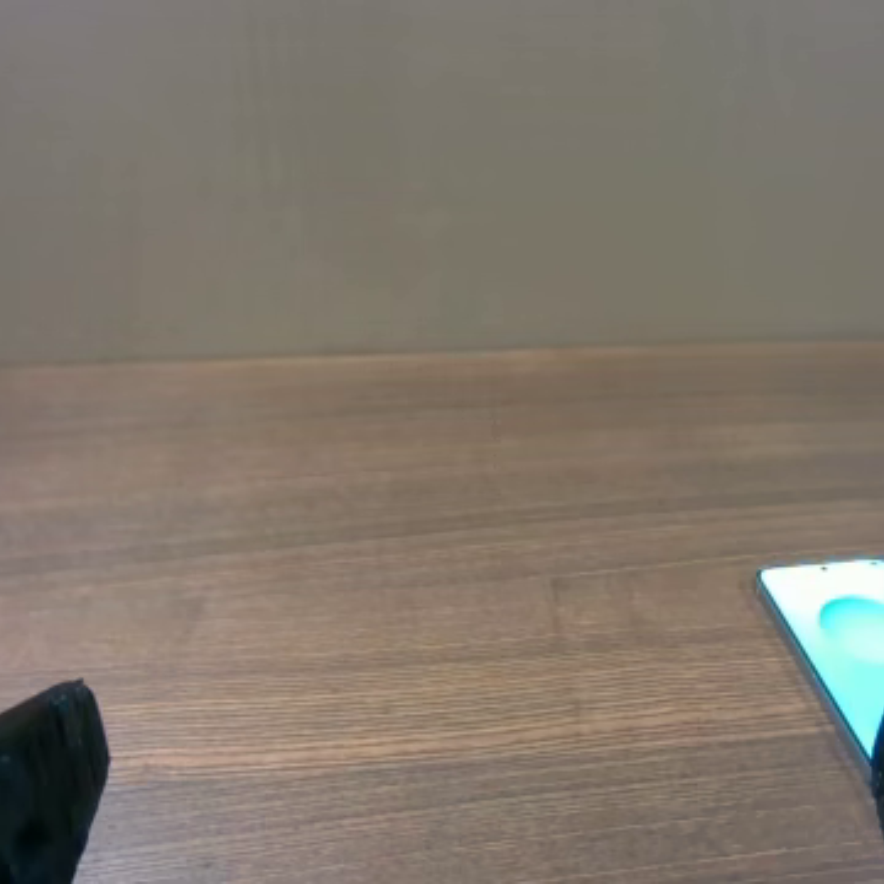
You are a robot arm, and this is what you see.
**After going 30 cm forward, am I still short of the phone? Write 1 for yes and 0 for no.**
0

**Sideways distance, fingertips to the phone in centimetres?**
right 16.1 cm

